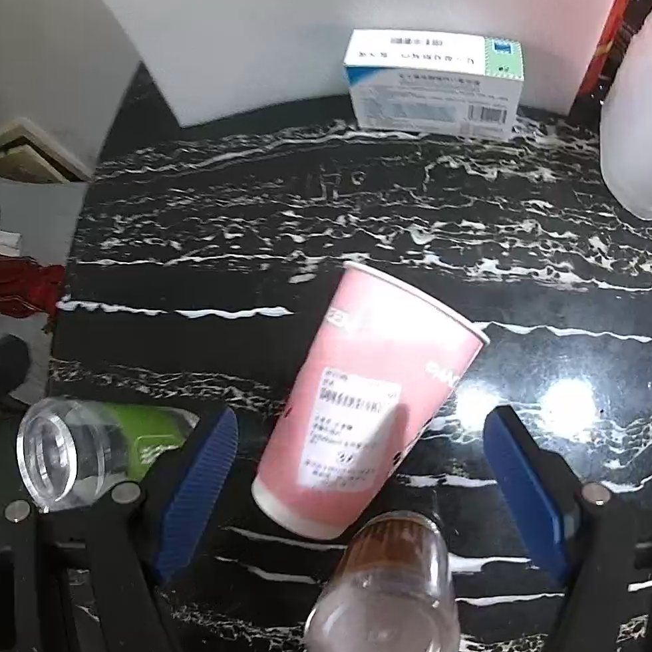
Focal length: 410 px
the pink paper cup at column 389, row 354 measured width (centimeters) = 6.7
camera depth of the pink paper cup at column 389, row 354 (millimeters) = 181
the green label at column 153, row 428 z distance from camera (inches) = 7.9
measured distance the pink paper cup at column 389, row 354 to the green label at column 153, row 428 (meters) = 0.139
